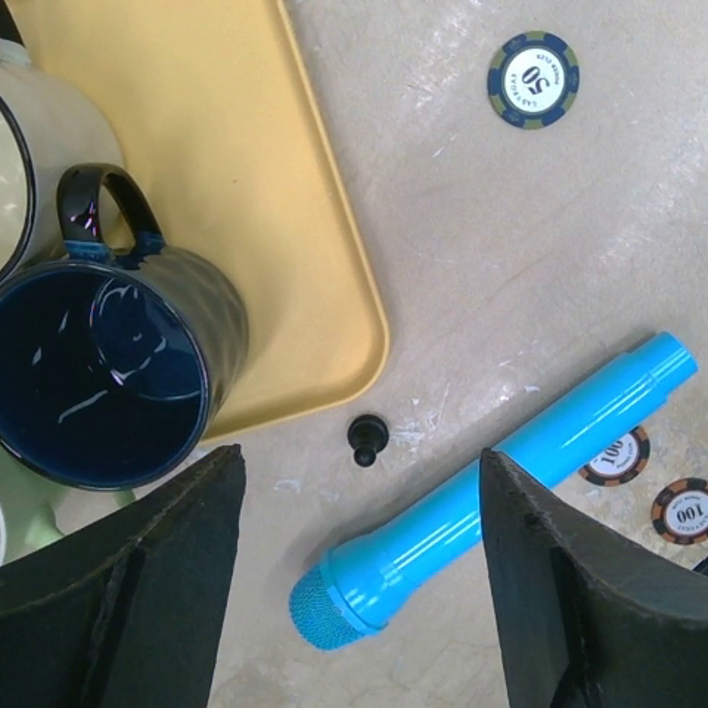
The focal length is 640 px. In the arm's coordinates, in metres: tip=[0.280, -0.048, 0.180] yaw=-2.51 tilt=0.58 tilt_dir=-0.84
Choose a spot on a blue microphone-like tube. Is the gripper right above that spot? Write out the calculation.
Blue microphone-like tube: pixel (347, 596)
Where the gripper would land: (396, 318)
Offset right in the image ≈ -0.020 m
Offset up in the image ≈ -0.129 m
Image right, in the arm's axes = (cos(yaw), sin(yaw)) = (cos(-2.51), sin(-2.51)) = (-0.807, -0.590)
Image up, in the arm's axes = (-sin(yaw), cos(yaw)) = (0.590, -0.807)
Move = offset right × image right + offset up × image up = -0.020 × (-0.807, -0.590) + (-0.129) × (0.590, -0.807) = (-0.060, 0.116) m
Target = tip + move = (0.280, -0.048) + (-0.060, 0.116) = (0.220, 0.068) m
Length of the move = √((-0.060)² + 0.116²) = 0.131 m
Lined up (within 0.02 m)? 0.131 ≥ 0.02, so no
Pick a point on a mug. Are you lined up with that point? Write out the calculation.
Mug: pixel (109, 339)
Where the gripper would land: (396, 318)
Offset right in the image ≈ -0.134 m
Offset up in the image ≈ -0.009 m
Image right, in the arm's axes = (cos(yaw), sin(yaw)) = (cos(-2.51), sin(-2.51)) = (-0.807, -0.590)
Image up, in the arm's axes = (-sin(yaw), cos(yaw)) = (0.590, -0.807)
Move = offset right × image right + offset up × image up = -0.134 × (-0.807, -0.590) + (-0.009) × (0.590, -0.807) = (0.103, 0.086) m
Target = tip + move = (0.280, -0.048) + (0.103, 0.086) = (0.383, 0.038) m
Length of the move = √(0.103² + 0.086²) = 0.134 m
Lined up (within 0.02 m)? 0.134 ≥ 0.02, so no
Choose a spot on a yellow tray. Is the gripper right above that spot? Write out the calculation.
Yellow tray: pixel (191, 74)
Where the gripper would land: (396, 318)
Offset right in the image ≈ -0.091 m
Offset up in the image ≈ 0.109 m
Image right, in the arm's axes = (cos(yaw), sin(yaw)) = (cos(-2.51), sin(-2.51)) = (-0.807, -0.590)
Image up, in the arm's axes = (-sin(yaw), cos(yaw)) = (0.590, -0.807)
Move = offset right × image right + offset up × image up = -0.091 × (-0.807, -0.590) + 0.109 × (0.590, -0.807) = (0.138, -0.034) m
Target = tip + move = (0.280, -0.048) + (0.138, -0.034) = (0.418, -0.082) m
Length of the move = √(0.138² + (-0.034)²) = 0.142 m
Lined up (within 0.02 m)? 0.142 ≥ 0.02, so no
